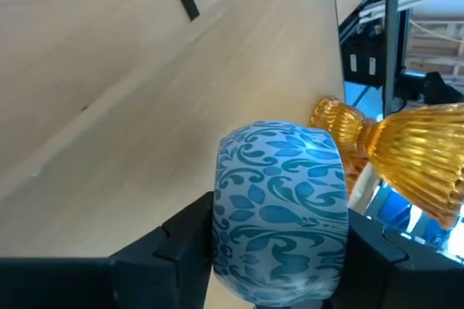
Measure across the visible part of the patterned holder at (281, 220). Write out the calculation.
Actual span ≈ 3.7 cm
Opposite edges: (214, 213), (347, 213)
Span in pixels = 347 - 214 = 133 px
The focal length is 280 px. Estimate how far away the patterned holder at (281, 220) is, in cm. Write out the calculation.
Distance = focal length · actual span / span in pixels = 280 · 3.7 / 133 = 7.8 cm
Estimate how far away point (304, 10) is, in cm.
14.5
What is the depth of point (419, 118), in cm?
14.9
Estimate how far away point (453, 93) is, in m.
0.592
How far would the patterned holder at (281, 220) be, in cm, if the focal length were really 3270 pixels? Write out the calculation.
Distance = focal length · actual span / span in pixels = 3270 · 3.7 / 133 = 91.0 cm
